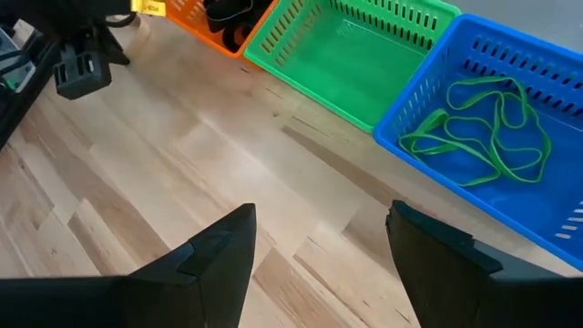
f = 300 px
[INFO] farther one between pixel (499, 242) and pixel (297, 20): pixel (297, 20)
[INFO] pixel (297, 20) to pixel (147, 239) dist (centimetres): 29
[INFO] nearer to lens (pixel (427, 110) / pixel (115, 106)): pixel (427, 110)
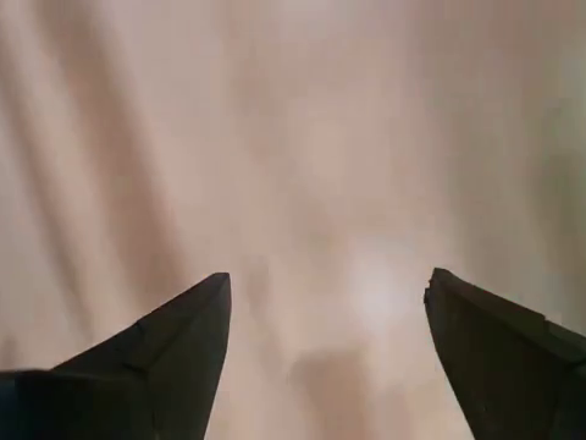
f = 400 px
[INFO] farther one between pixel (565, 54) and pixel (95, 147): pixel (95, 147)
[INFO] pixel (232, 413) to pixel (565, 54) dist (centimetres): 24
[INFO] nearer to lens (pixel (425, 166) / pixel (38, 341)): pixel (425, 166)
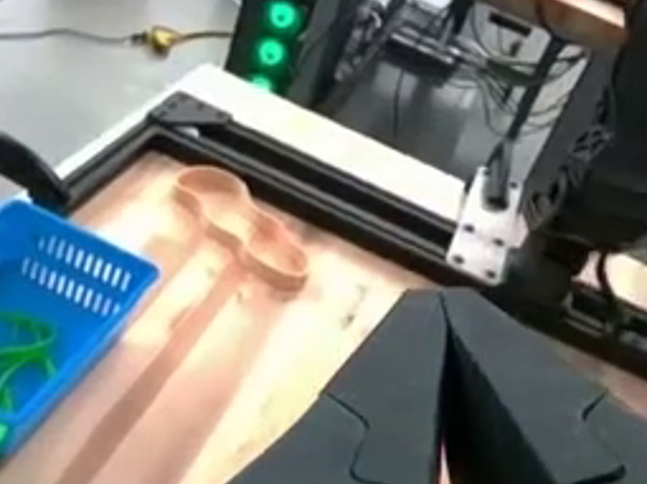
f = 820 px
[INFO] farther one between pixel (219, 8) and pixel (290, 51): pixel (219, 8)
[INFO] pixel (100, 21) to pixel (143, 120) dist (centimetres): 215
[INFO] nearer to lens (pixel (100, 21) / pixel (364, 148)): pixel (364, 148)
